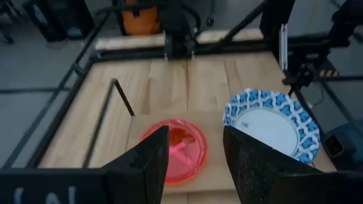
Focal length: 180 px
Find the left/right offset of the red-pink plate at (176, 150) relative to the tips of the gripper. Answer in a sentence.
The horizontal offset in the image from the tool tip to the red-pink plate at (176, 150) is 25 mm to the left.
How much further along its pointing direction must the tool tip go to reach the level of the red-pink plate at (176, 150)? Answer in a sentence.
Depth-wise, along the approach, the red-pink plate at (176, 150) lies in front of the fingers by 259 mm.
